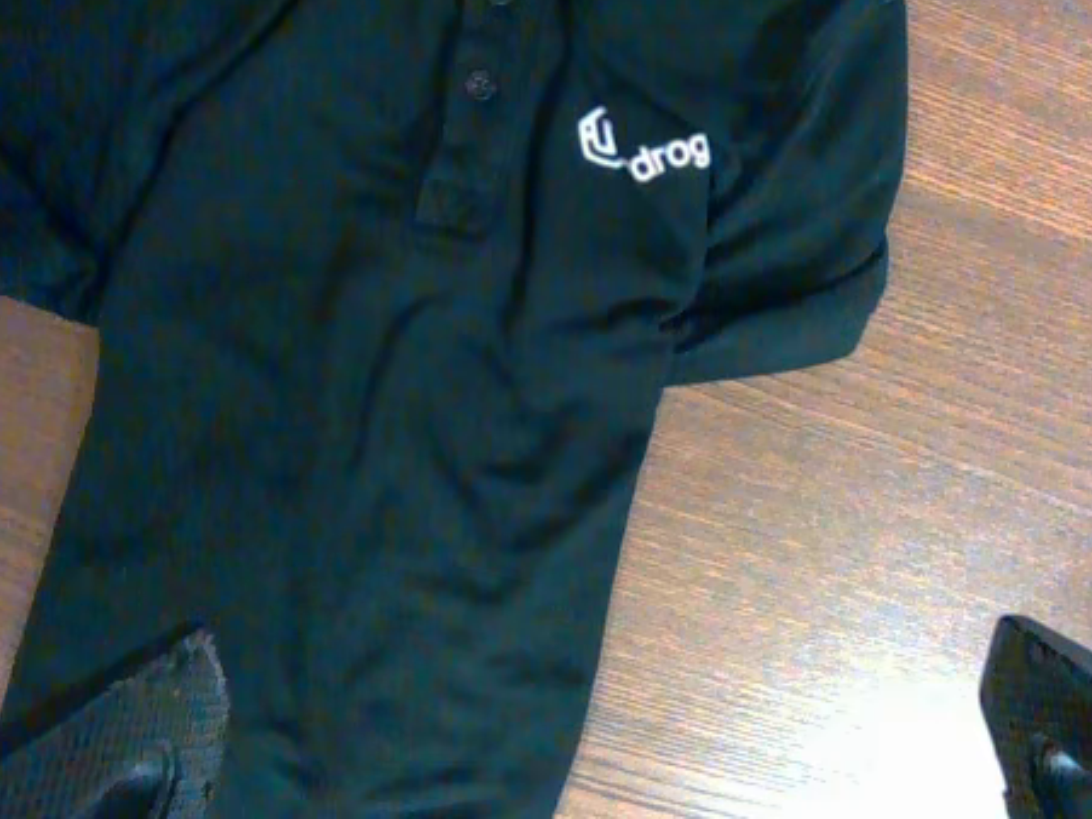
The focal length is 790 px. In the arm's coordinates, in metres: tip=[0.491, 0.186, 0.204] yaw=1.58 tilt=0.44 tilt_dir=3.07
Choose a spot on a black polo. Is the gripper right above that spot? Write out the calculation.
Black polo: pixel (439, 192)
Where the gripper would land: (584, 461)
Offset right in the image ≈ -0.053 m
Offset up in the image ≈ 0.097 m
Image right, in the arm's axes = (cos(yaw), sin(yaw)) = (cos(1.58), sin(1.58)) = (-0.009, 1.000)
Image up, in the arm's axes = (-sin(yaw), cos(yaw)) = (-1.000, -0.009)
Move = offset right * image right + offset up * image up = -0.053 * (-0.009, 1.000) + 0.097 * (-1.000, -0.009) = (-0.097, -0.054) m
New position = tip + move = (0.491, 0.186) + (-0.097, -0.054) = (0.394, 0.132) m
Length of the move = sqrt((-0.097)^2 + (-0.054)^2) = 0.111 m
Lined up (within 0.02 m)? 0.111 >= 0.02, so no
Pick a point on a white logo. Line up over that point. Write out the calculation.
White logo: pixel (686, 153)
Where the gripper would land: (584, 461)
Offset right in the image ≈ 0.035 m
Offset up in the image ≈ 0.112 m
Image right, in the arm's axes = (cos(yaw), sin(yaw)) = (cos(1.58), sin(1.58)) = (-0.009, 1.000)
Image up, in the arm's axes = (-sin(yaw), cos(yaw)) = (-1.000, -0.009)
Move = offset right * image right + offset up * image up = 0.035 * (-0.009, 1.000) + 0.112 * (-1.000, -0.009) = (-0.112, 0.034) m
New position = tip + move = (0.491, 0.186) + (-0.112, 0.034) = (0.379, 0.220) m
Length of the move = sqrt((-0.112)^2 + 0.034^2) = 0.117 m
Already lined up (within 0.02 m)? 0.117 >= 0.02, so no
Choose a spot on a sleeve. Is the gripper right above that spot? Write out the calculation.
Sleeve: pixel (771, 321)
Where the gripper would land: (584, 461)
Offset right in the image ≈ 0.068 m
Offset up in the image ≈ 0.053 m
Image right, in the arm's axes = (cos(yaw), sin(yaw)) = (cos(1.58), sin(1.58)) = (-0.009, 1.000)
Image up, in the arm's axes = (-sin(yaw), cos(yaw)) = (-1.000, -0.009)
Move = offset right * image right + offset up * image up = 0.068 * (-0.009, 1.000) + 0.053 * (-1.000, -0.009) = (-0.054, 0.068) m
New position = tip + move = (0.491, 0.186) + (-0.054, 0.068) = (0.437, 0.254) m
Length of the move = sqrt((-0.054)^2 + 0.068^2) = 0.087 m
Lined up (within 0.02 m)? 0.087 >= 0.02, so no
